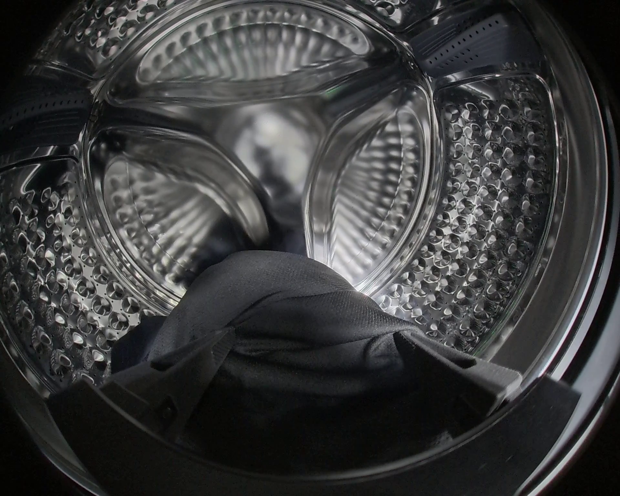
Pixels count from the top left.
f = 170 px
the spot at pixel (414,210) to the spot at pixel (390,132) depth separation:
7.3 cm
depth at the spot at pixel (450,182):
20.6 cm
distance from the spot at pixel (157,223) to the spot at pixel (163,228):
0.9 cm
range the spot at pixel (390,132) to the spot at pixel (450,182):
12.5 cm
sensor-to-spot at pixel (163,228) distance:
15.9 cm
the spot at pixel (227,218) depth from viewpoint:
16.9 cm
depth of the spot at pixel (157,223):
15.3 cm
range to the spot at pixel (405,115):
17.8 cm
